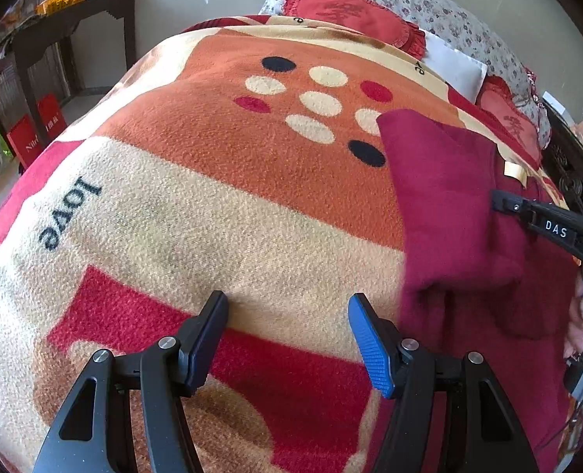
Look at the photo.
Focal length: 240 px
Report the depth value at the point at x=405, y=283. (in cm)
Approx. 14.0 cm.
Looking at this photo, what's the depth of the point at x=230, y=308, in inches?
Approx. 4.4 in.
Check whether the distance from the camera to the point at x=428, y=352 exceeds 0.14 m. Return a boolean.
False
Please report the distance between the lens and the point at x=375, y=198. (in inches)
Approx. 6.6 in.
